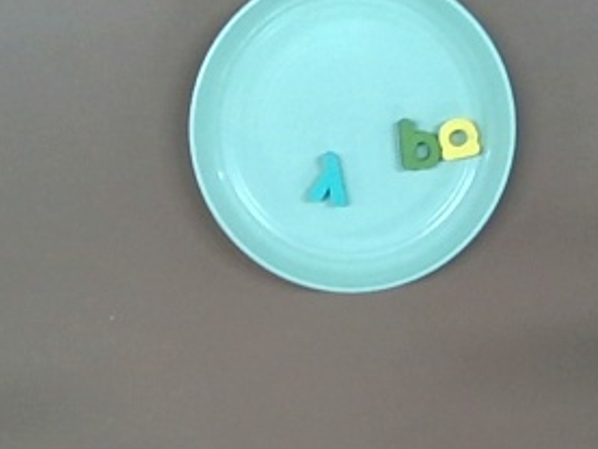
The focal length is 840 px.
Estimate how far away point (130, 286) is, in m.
0.558
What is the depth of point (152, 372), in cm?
57.4
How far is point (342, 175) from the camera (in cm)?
53.1
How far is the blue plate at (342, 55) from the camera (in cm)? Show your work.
True size ~ 19.7 cm
Opposite edges: (191, 128), (514, 128)
Size in the image = 514 - 191 = 323 px
Distance = focal length * true size / size in the image = 840 * 19.7 / 323 = 51.2 cm
